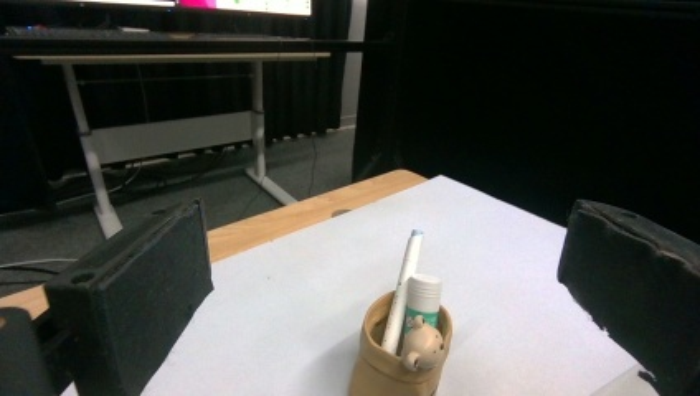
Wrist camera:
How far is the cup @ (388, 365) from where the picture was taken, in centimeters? The cup @ (388, 365) sits about 25.0 cm away.
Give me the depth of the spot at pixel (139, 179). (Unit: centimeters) Roughly 191.6 cm from the viewpoint.
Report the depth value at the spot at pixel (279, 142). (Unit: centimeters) Somewhere near 260.7 cm.
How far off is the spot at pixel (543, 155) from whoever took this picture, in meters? The camera is 1.159 m from the spot at pixel (543, 155).
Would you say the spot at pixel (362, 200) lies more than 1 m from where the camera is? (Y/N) N.
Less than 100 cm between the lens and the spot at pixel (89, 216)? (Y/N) N.
